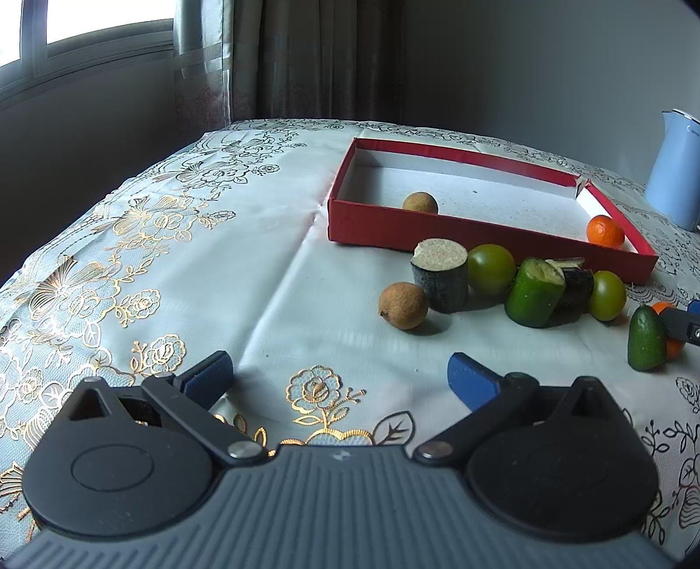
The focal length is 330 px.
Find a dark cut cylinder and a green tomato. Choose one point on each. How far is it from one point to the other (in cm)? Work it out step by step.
Dark cut cylinder: at (438, 263), depth ~ 17.7 cm
Green tomato: at (608, 297), depth ~ 16.8 cm
Gap in the image plane ~ 13.1 cm
Depth gap = 17.7 - 16.8 = 0.9 cm
Total distance = sqrt(gap in the image plane**2 + depth gap**2) = sqrt(13.1**2 + 0.9**2) = 13.1 cm
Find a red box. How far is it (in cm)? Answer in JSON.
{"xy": [528, 196], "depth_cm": 33.8}
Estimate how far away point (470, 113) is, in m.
1.083
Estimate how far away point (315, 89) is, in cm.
79.5
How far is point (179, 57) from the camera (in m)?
0.571
